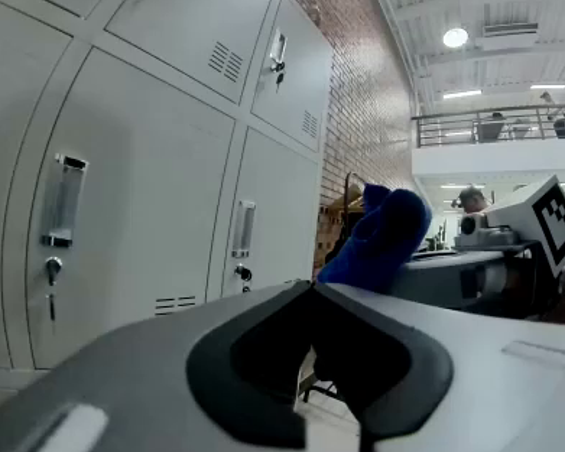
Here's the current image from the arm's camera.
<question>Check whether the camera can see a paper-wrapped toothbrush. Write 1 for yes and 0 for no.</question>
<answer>0</answer>
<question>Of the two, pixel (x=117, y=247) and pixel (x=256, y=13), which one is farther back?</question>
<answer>pixel (x=256, y=13)</answer>
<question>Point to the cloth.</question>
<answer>(x=376, y=240)</answer>
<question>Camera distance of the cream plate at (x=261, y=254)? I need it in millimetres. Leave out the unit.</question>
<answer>Not in the image.</answer>
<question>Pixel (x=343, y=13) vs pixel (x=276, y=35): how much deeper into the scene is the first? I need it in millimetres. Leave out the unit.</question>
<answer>1118</answer>
